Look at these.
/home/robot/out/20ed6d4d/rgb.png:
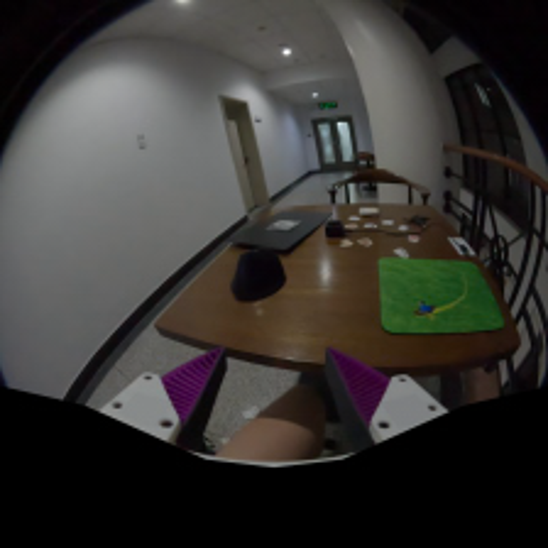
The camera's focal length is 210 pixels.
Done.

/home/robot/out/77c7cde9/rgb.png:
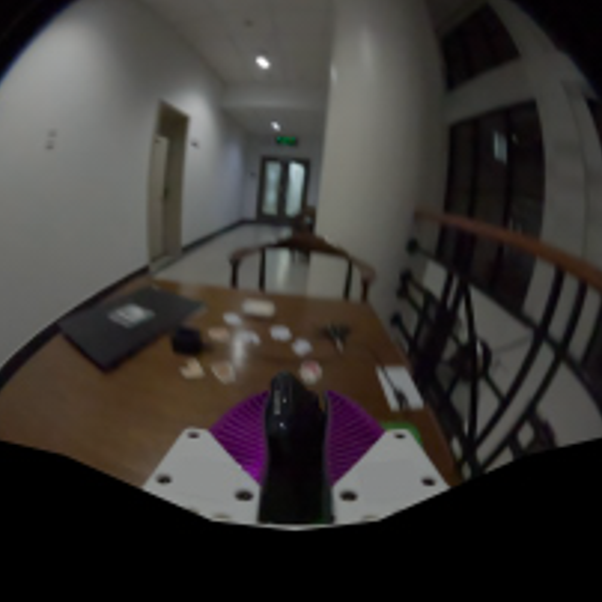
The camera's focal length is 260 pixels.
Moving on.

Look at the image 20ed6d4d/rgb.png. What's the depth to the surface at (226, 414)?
34.3 inches
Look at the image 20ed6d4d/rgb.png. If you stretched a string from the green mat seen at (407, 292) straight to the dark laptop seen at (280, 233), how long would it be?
15.2 inches
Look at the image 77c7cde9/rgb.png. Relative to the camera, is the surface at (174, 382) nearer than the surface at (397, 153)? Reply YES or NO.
YES
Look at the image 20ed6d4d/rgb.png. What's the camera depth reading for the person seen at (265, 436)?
8.7 inches
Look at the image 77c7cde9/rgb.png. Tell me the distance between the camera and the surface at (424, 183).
51.0 inches
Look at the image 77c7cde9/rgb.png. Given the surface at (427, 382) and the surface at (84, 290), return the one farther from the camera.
the surface at (84, 290)
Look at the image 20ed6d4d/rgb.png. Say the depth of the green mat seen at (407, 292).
12.4 inches
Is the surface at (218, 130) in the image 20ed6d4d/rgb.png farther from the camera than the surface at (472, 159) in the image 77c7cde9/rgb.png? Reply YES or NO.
NO
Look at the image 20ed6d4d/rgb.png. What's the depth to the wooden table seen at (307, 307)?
13.6 inches
